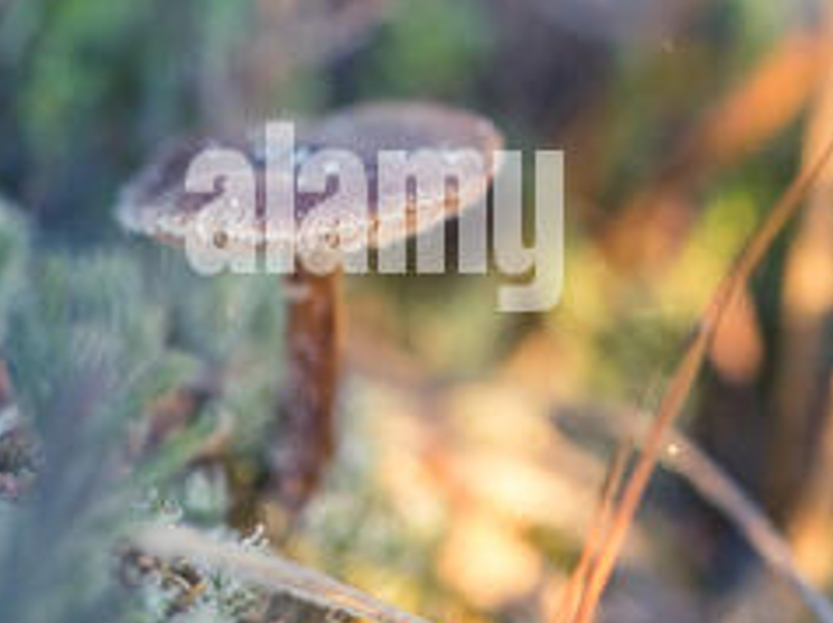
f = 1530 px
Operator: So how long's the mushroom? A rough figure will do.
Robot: 37 millimetres.
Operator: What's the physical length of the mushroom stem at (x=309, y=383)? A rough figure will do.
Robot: 25 millimetres.
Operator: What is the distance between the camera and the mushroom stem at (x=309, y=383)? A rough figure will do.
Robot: 163 millimetres.
